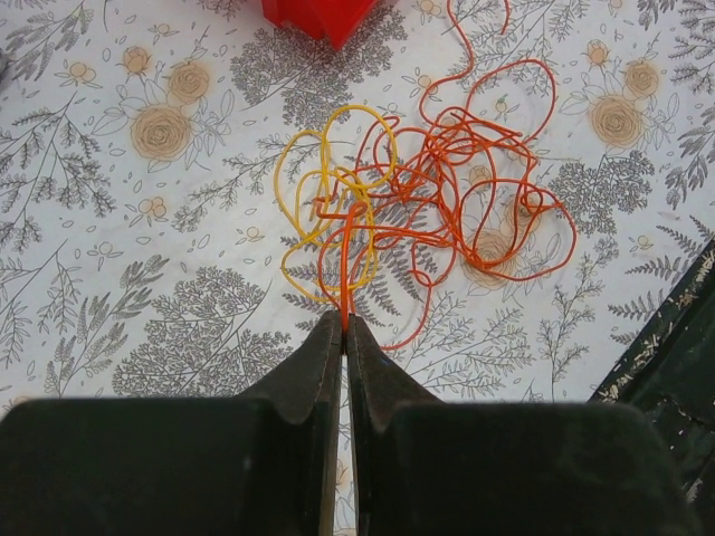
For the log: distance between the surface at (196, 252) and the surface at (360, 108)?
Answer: 150 millimetres.
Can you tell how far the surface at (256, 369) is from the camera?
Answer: 278 millimetres.
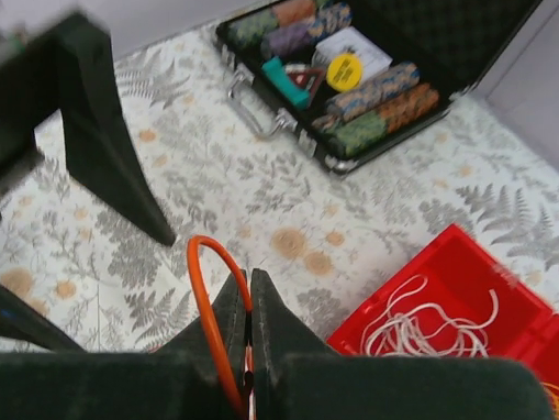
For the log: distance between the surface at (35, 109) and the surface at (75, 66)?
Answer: 31 millimetres.
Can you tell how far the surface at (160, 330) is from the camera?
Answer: 433 millimetres.
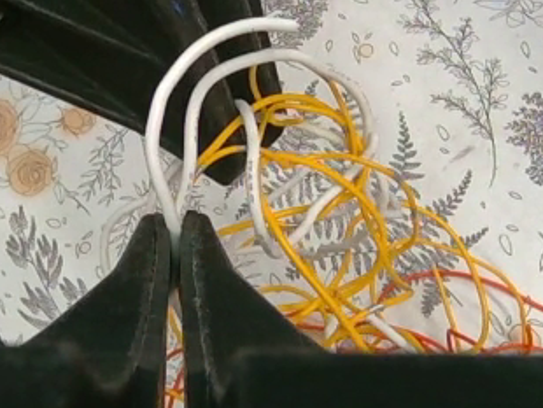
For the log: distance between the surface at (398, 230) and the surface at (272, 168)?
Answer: 68 millimetres.
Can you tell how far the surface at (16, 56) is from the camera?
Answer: 167 millimetres.
